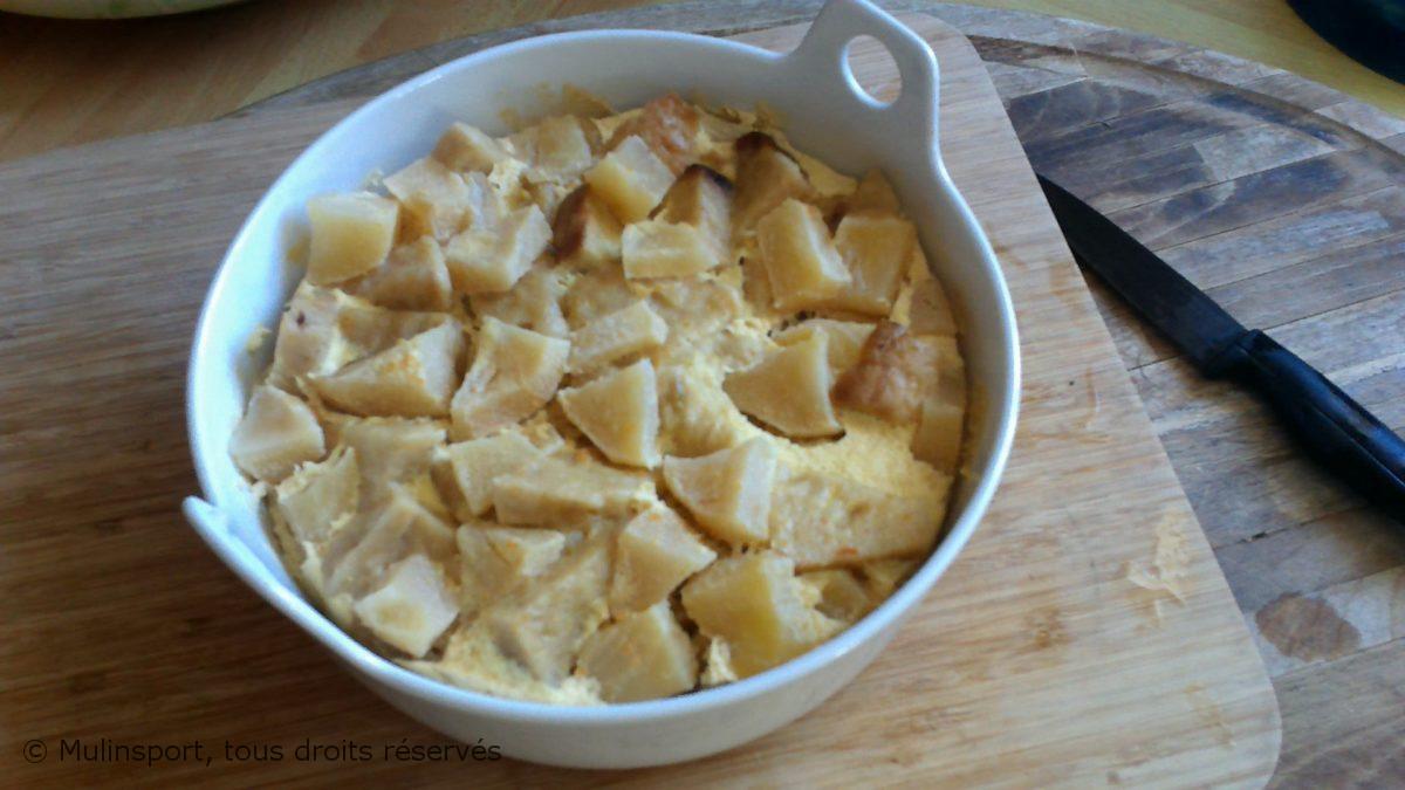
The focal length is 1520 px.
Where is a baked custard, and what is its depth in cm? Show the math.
Location: (607, 404)
Edge pixels: (231, 448), (961, 364)
Apparent size = √((961 - 231)² + (448 - 364)²) = 735 px
Physical size ≈ 18.5 cm
Depth = focal length × physical size / apparent size = 1520 × 18.5 / 735 = 38.3 cm
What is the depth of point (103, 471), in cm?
42.3
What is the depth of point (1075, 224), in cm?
48.6
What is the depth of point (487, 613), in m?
0.349
